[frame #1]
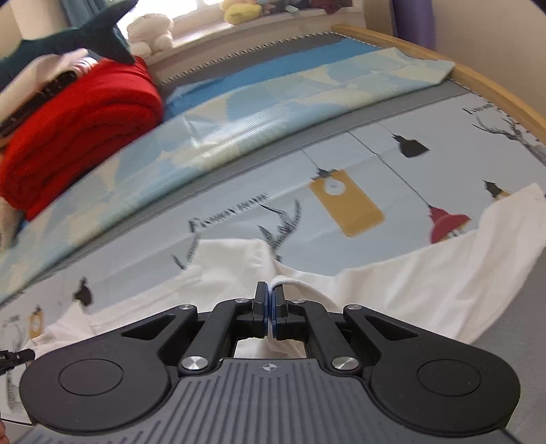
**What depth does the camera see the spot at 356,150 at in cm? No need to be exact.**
39 cm

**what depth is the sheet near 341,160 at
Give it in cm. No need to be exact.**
38 cm

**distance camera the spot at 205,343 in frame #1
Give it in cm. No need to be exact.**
7 cm

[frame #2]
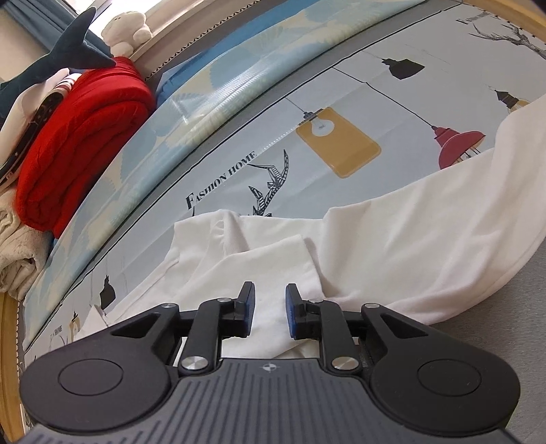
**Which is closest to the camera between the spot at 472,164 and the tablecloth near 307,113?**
the spot at 472,164

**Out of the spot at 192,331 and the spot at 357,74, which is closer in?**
the spot at 192,331

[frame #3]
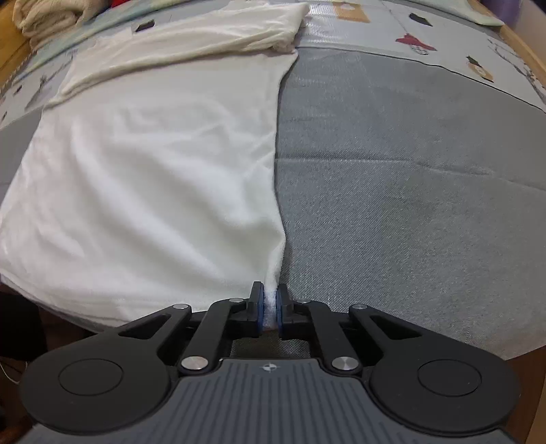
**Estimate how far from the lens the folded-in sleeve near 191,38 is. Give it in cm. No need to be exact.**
30 cm

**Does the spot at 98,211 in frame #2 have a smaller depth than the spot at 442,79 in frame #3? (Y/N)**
N

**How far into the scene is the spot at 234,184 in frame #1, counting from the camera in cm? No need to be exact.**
41 cm

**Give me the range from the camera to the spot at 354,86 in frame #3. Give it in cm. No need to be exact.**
25 cm

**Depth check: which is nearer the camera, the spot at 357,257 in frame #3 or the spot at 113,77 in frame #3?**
the spot at 357,257 in frame #3

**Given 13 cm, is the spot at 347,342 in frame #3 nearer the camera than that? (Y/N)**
Y

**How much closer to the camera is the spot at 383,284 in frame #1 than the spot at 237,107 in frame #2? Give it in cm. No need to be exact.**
14 cm

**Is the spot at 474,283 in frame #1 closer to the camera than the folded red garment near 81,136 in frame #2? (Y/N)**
Y

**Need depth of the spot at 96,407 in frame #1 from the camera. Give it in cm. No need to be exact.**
3 cm

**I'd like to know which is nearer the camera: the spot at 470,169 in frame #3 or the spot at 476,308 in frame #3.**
the spot at 476,308 in frame #3

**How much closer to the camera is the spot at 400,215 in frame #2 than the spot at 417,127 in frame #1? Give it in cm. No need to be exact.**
19 cm

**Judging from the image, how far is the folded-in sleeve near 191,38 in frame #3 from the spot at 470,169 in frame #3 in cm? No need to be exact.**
42 cm

